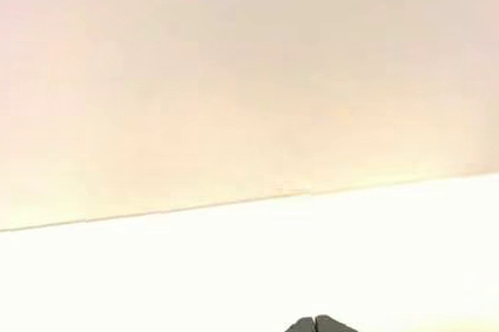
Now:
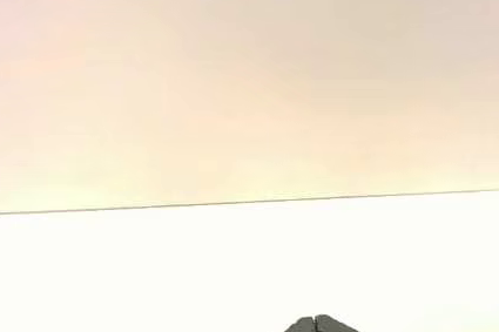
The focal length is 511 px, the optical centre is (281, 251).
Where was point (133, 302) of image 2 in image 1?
[82, 316]
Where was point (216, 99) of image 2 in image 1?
[152, 111]
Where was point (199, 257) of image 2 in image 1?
[146, 266]
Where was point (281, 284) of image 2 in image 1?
[228, 288]
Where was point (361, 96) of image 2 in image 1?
[296, 100]
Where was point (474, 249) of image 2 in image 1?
[414, 240]
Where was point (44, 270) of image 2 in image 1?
out of view
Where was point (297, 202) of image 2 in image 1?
[242, 203]
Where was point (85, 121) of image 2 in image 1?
[19, 139]
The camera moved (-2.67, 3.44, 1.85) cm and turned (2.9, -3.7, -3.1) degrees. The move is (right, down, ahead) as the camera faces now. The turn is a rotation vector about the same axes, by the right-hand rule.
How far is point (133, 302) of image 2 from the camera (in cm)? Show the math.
Same point in image 1: (82, 316)
Lens distortion: small
Without the rotation = (82, 316) rotated by (-2.9, 3.7, 3.1) degrees = (114, 331)
Parallax in y = 331 - 302 = 29 px
Pixels from centre = 331 - 251 = 80 px
Depth = (focal length * move down - pixels from centre * move ahead) / parallax = (511 * 3.44 - 80 * 1.85) / 29 = (1757.84 - 148) / 29 = 1609.84 / 29 = 55.5 cm
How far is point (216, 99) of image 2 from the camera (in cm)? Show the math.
Same point in image 1: (152, 111)
Lens distortion: small
Without the rotation = (152, 111) rotated by (-2.9, 3.7, 3.1) degrees = (195, 134)
Parallax in y = 134 - 99 = 35 px
Pixels from centre = 134 - 251 = -117 px
Depth = (focal length * move down - pixels from centre * move ahead) / parallax = (511 * 3.44 - (-117) * 1.85) / 35 = (1757.84 - (-216.45)) / 35 = 1974.29 / 35 = 56.4 cm
